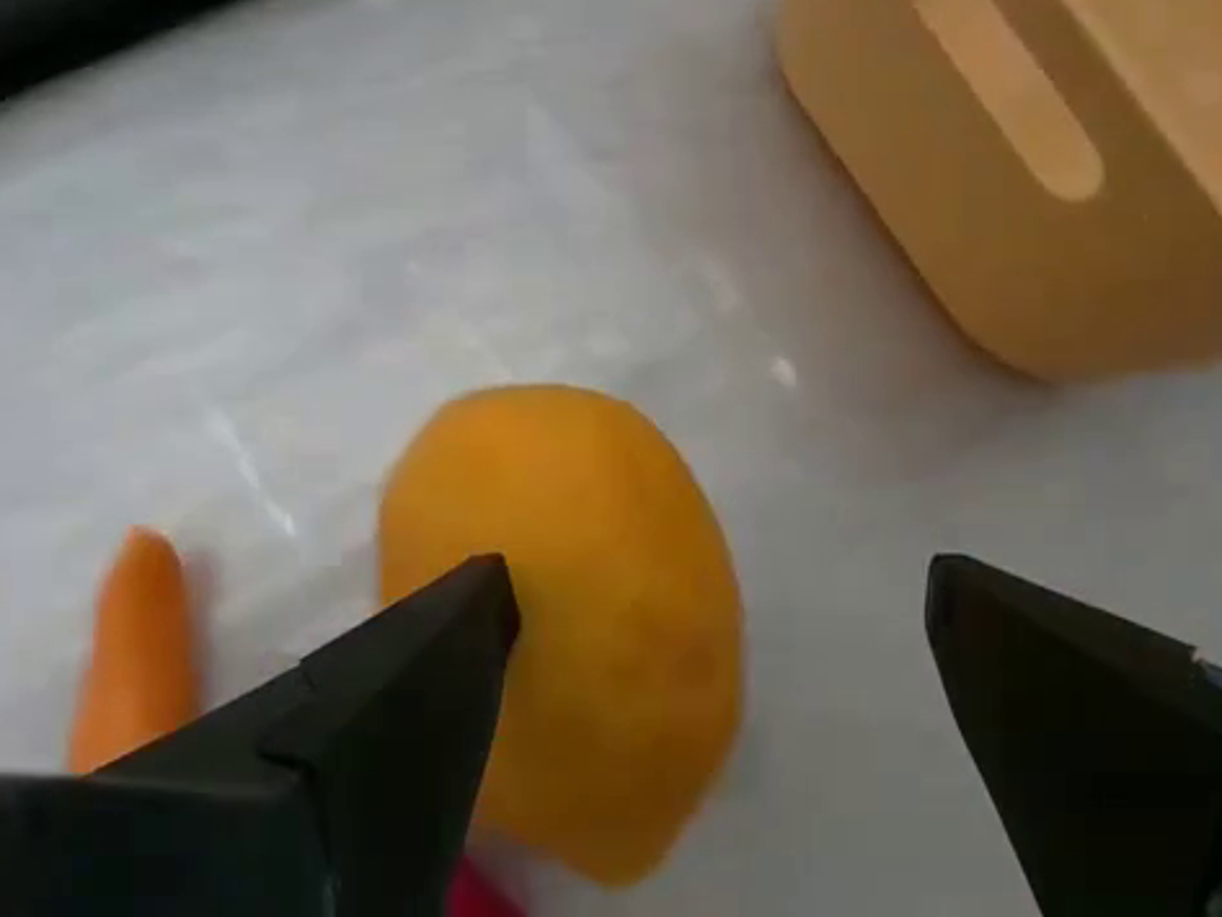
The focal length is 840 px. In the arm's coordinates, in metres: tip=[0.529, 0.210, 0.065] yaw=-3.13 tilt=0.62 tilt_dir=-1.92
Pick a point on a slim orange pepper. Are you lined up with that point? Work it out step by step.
Slim orange pepper: at (133, 644)
Spot straight below the gripper: (711, 607)
Gap right in the image ≈ -0.080 m
Gap up in the image ≈ -0.004 m
Image right, in the arm's axes = (cos(yaw), sin(yaw)) = (cos(-3.13), sin(-3.13)) = (-1.000, -0.012)
Image up, in the arm's axes = (-sin(yaw), cos(yaw)) = (0.012, -1.000)
Move = gap right × image right + gap up × image up = -0.080 × (-1.000, -0.012) + (-0.004) × (0.012, -1.000) = (0.080, 0.005) m
Target = tip + move = (0.529, 0.210) + (0.080, 0.005) = (0.609, 0.215) m
Length of the move = √(0.080² + 0.005²) = 0.080 m
Lined up (within 0.02 m)? 0.080 ≥ 0.02, so no
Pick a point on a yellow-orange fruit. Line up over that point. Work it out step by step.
Yellow-orange fruit: at (561, 608)
Spot straight below the gripper: (711, 607)
Gap right in the image ≈ -0.020 m
Gap up in the image ≈ 0.000 m
Image right, in the arm's axes = (cos(yaw), sin(yaw)) = (cos(-3.13), sin(-3.13)) = (-1.000, -0.012)
Image up, in the arm's axes = (-sin(yaw), cos(yaw)) = (0.012, -1.000)
Move = gap right × image right + gap up × image up = -0.020 × (-1.000, -0.012) + 0.000 × (0.012, -1.000) = (0.020, 0.000) m
Target = tip + move = (0.529, 0.210) + (0.020, 0.000) = (0.549, 0.210) m
Length of the move = √(0.020² + 0.000²) = 0.02000 m
Lined up already (within 0.02 m)? 0.02000 ≥ 0.02, so no
